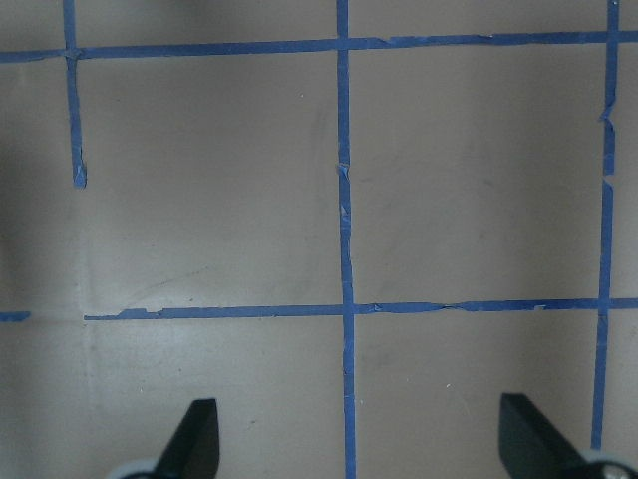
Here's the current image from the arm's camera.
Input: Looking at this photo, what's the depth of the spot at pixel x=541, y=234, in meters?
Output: 0.421 m
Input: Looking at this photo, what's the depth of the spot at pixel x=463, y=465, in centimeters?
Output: 44.7 cm
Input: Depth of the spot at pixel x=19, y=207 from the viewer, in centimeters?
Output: 42.4 cm
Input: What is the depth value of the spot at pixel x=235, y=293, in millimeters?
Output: 431 mm
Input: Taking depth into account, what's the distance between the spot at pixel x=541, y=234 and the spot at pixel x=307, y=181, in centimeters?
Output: 21.9 cm
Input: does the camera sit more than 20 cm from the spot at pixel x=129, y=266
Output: yes
